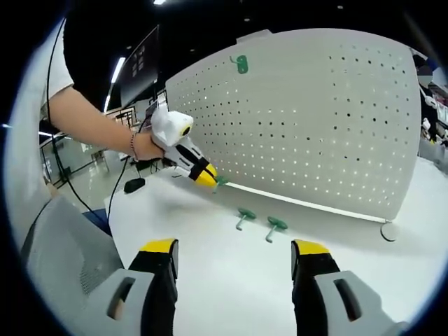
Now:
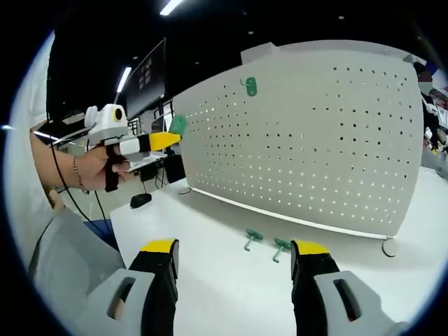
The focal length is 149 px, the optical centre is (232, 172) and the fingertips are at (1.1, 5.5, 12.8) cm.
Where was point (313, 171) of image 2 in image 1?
[307, 147]
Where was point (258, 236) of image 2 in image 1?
[251, 215]
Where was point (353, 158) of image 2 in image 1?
[350, 134]
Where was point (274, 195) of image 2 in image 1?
[267, 173]
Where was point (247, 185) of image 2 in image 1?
[239, 164]
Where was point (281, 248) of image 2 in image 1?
[274, 228]
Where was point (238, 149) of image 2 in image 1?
[230, 127]
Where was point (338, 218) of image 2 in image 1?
[334, 197]
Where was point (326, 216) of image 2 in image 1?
[321, 195]
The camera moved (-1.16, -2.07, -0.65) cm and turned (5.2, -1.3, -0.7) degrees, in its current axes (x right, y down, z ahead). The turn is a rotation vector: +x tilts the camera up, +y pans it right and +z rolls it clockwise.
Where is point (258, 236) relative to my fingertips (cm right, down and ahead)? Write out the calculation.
In image 1: (251, 215)
Lens distortion: small
With the camera's turn undone = (251, 215) rotated by (-5.2, 1.3, 0.7) degrees = (254, 231)
Disparity in y = 231 - 236 = -5 px, too small to triangulate
Depth: about 29.2 cm
Right of the camera: about 5.6 cm
Down from the camera: about 13.7 cm
From the fingertips = (right, down, depth) - fingertips = (5.6, 13.7, 29.2) - (1.1, 5.5, 12.8) = (4.5, 8.2, 16.4) cm
Between the fingers? no
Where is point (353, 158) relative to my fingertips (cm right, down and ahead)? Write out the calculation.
In image 1: (350, 134)
Lens distortion: too large to triangulate
Depth: about 20.2 cm
Right of the camera: about 21.8 cm
Down from the camera: about -2.5 cm
From the fingertips = (right, down, depth) - fingertips = (21.8, -2.5, 20.2) - (1.1, 5.5, 12.8) = (20.7, -8.0, 7.4) cm
Between the fingers? no
